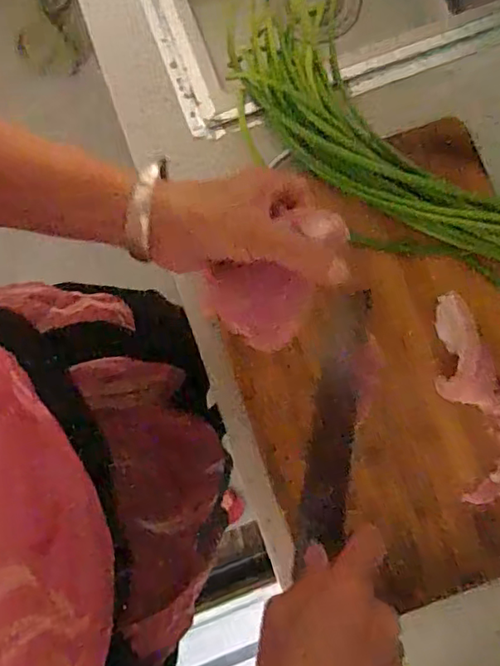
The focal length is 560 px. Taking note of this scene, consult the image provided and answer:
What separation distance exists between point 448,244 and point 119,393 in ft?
0.865

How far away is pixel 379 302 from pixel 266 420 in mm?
125

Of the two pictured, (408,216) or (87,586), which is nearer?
(87,586)

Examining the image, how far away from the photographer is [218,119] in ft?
1.507

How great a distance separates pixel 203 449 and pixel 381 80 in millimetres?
336

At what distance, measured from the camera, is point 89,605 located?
0.254m

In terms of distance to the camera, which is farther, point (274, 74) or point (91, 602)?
point (274, 74)

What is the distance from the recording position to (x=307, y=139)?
16.88 inches

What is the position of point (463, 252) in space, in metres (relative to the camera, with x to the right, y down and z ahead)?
(0.164, -0.063, 0.424)

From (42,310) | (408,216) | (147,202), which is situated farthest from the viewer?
(408,216)

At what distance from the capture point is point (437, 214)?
0.414 metres

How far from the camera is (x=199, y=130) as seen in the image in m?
0.461

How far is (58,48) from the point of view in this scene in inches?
49.35

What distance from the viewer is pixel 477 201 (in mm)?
405

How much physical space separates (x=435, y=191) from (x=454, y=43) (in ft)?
0.517

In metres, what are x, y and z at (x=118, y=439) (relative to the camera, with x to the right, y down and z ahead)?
(-0.077, 0.061, 0.347)

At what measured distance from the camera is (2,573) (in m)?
0.189

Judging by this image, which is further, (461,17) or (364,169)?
(461,17)

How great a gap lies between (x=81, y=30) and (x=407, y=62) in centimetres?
103.2

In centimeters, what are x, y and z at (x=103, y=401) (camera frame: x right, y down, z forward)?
(-8.7, 3.8, 34.6)

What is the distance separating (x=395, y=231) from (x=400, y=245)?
1.2 centimetres

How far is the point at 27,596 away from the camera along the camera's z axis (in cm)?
19.7

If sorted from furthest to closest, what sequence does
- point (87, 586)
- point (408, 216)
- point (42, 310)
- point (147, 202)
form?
point (408, 216) > point (42, 310) > point (147, 202) > point (87, 586)
